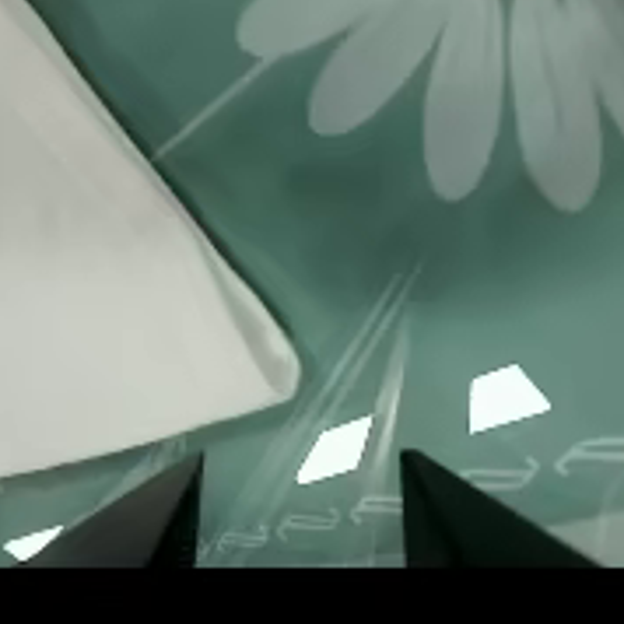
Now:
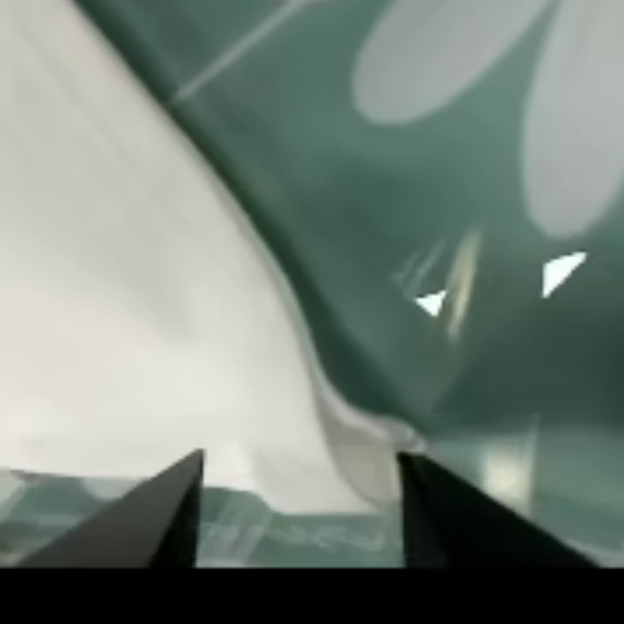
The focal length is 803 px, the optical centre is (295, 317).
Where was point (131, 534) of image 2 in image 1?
on the gripper
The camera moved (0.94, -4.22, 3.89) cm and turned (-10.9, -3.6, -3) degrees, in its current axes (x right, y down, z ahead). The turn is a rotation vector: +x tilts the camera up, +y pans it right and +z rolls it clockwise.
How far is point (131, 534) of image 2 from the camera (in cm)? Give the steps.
In image 1: it moves with the camera, so can't triangulate
Estimated depth ≈ 14.2 cm
